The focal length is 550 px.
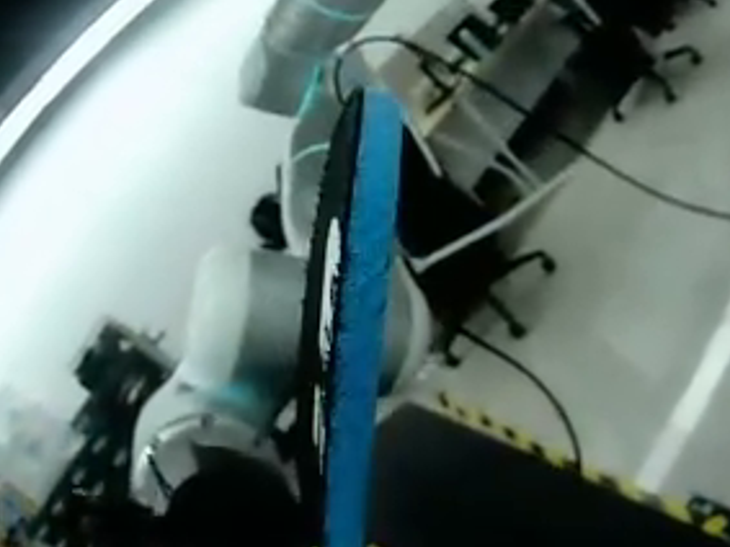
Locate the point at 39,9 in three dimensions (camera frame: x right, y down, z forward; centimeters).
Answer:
(-180.9, -157.9, 244.4)

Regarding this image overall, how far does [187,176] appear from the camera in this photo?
9.884 ft

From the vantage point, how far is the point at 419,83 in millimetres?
3260

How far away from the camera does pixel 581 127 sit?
3.205 m

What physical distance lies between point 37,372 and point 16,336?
9.74 inches

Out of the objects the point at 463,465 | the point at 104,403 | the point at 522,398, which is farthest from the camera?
the point at 104,403

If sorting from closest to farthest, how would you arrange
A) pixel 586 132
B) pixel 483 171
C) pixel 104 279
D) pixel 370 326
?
pixel 370 326 < pixel 104 279 < pixel 586 132 < pixel 483 171

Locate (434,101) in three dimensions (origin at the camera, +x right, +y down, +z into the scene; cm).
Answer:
(40.8, -101.6, 308.8)

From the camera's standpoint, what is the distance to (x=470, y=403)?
2.151 metres

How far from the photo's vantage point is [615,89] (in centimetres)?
298.1

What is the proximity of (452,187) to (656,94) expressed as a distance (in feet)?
4.980

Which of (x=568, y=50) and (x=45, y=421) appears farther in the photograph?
(x=568, y=50)

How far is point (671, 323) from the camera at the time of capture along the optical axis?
5.114 feet

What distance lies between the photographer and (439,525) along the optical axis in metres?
0.622

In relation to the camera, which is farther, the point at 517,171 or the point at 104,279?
the point at 517,171

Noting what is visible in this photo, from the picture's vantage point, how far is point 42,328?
8.951 feet

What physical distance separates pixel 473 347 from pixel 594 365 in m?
0.750

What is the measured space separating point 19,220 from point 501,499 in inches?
122.40

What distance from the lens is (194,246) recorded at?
9.875 feet

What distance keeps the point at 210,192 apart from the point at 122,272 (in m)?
0.680

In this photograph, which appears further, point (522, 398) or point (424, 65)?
point (424, 65)

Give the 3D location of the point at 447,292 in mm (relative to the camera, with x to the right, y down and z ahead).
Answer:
(387, 87, 2537)

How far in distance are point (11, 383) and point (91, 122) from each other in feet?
5.253
